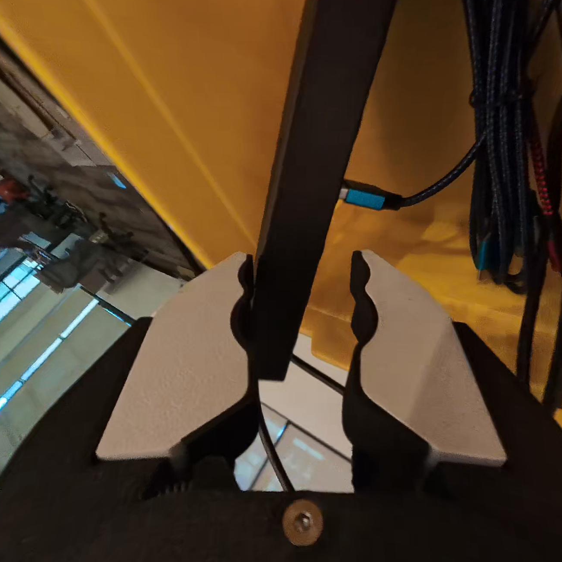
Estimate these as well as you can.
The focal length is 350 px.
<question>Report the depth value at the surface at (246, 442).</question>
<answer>3.1 in</answer>
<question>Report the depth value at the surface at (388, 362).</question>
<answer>3.1 in</answer>
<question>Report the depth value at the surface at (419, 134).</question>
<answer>6.4 in</answer>
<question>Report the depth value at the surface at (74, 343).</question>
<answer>189.2 in</answer>
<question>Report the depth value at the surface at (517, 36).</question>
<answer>3.5 in</answer>
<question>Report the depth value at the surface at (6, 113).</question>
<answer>127.0 in</answer>
